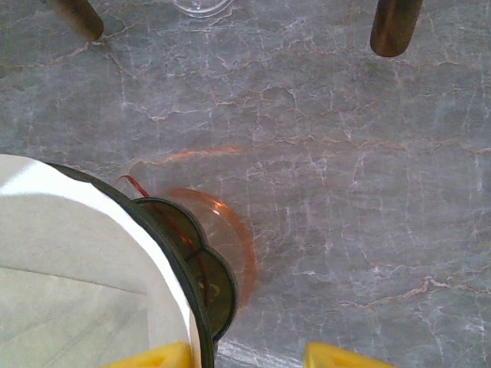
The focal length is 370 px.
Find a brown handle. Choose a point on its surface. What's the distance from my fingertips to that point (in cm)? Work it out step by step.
Where the fingertips would meet: at (249, 360), depth ~ 9.3 cm
Brown handle: at (395, 19), depth ~ 18.7 cm
Forward = object depth - fingertip depth = 18.7 - 9.3 = 9.4 cm
Right of the fingertips ~ 7.6 cm
Down from the fingertips ~ -14.0 cm
Straight-line distance = sqrt(forward**2 + right**2 + down**2) = sqrt(9.4**2 + 7.6**2 + (-14.0)**2) = 18.5 cm
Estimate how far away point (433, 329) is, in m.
0.241
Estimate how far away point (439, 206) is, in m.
0.239
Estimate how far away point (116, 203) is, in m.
0.083
